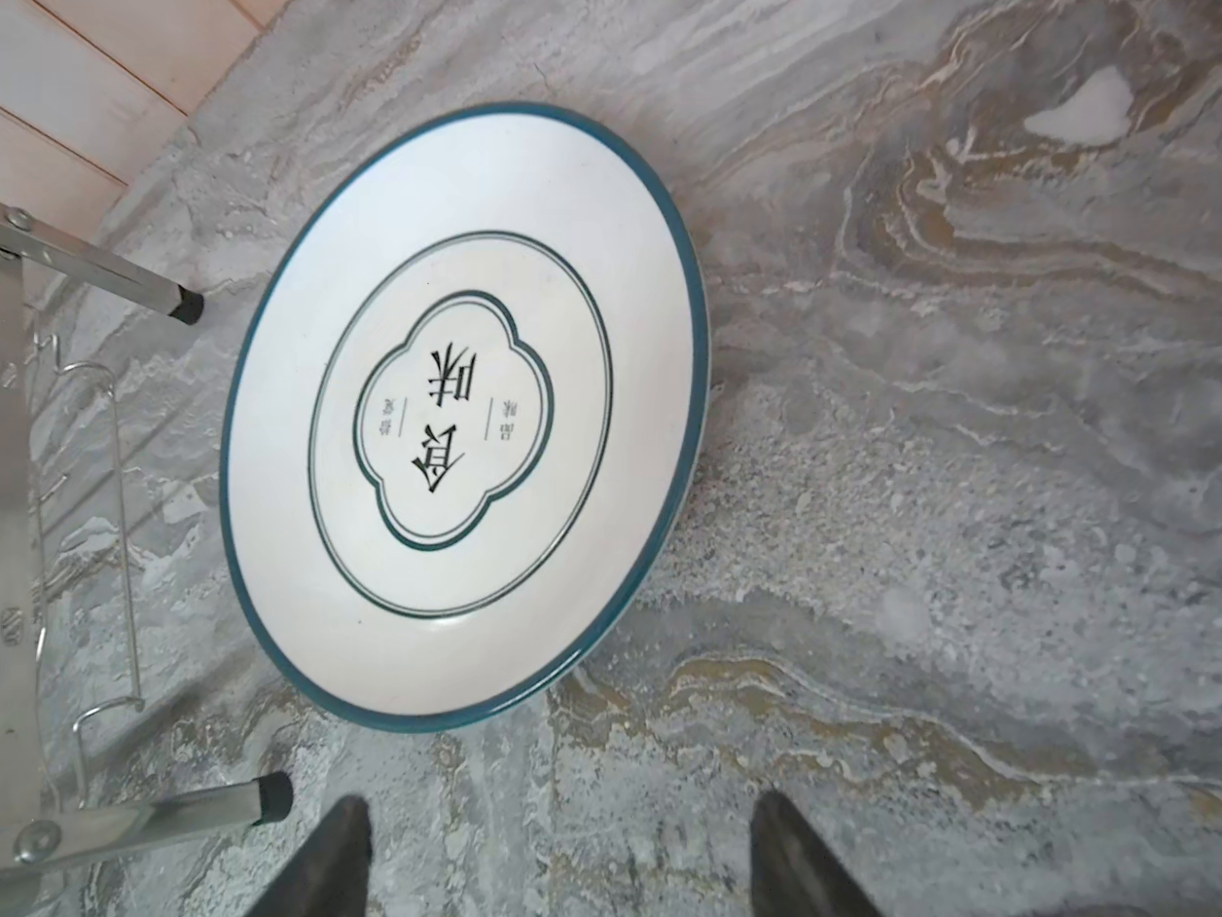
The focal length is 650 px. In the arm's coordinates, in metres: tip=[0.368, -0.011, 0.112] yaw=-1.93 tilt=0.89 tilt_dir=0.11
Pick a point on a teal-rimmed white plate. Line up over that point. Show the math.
Teal-rimmed white plate: pixel (467, 412)
Where the gripper would land: (725, 756)
Gap right in the image ≈ -0.082 m
Gap up in the image ≈ 0.105 m
Image right, in the arm's axes = (cos(yaw), sin(yaw)) = (cos(-1.93), sin(-1.93)) = (-0.352, -0.936)
Image up, in the arm's axes = (-sin(yaw), cos(yaw)) = (0.936, -0.352)
Move = gap right × image right + gap up × image up = -0.082 × (-0.352, -0.936) + 0.105 × (0.936, -0.352) = (0.127, 0.040) m
New position = tip + move = (0.368, -0.011) + (0.127, 0.040) = (0.495, 0.029) m
Distance to move = √(0.127² + 0.040²) = 0.133 m
Lined up to begin with (within 0.02 m)? 0.133 ≥ 0.02, so no
